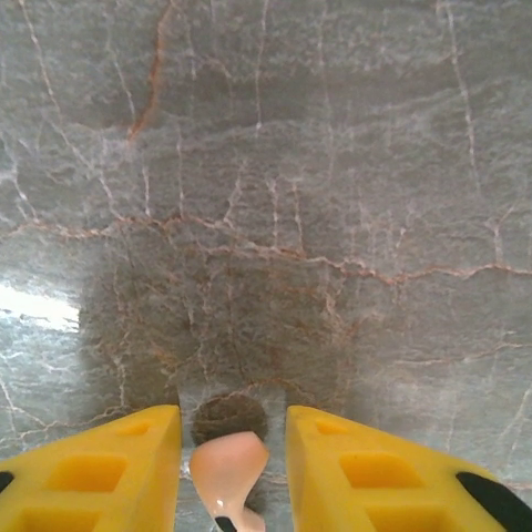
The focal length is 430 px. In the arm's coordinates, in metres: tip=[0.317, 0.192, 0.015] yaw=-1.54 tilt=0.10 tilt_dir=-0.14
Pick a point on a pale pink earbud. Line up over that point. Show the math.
Pale pink earbud: at (226, 466)
Spot straight below the gripper: (234, 425)
Gap right in the picture ~ -0.002 m
Gap up in the picture ~ -0.005 m
Picture right, in the arm's axes = (cos(yaw), sin(yaw)) = (cos(-1.54), sin(-1.54)) = (0.031, -1.000)
Picture up, in the arm's axes = (-sin(yaw), cos(yaw)) = (1.000, 0.031)
Move = gap right * picture right + gap up * picture up = -0.002 * (0.031, -1.000) + (-0.005) * (1.000, 0.031) = (-0.005, 0.002) m
Target = tip + move = (0.317, 0.192) + (-0.005, 0.002) = (0.312, 0.194) m
Length of the move = sqrt((-0.005)**2 + 0.002**2) = 0.005 m
Already lined up (within 0.02 m)? 0.005 < 0.02, so yes
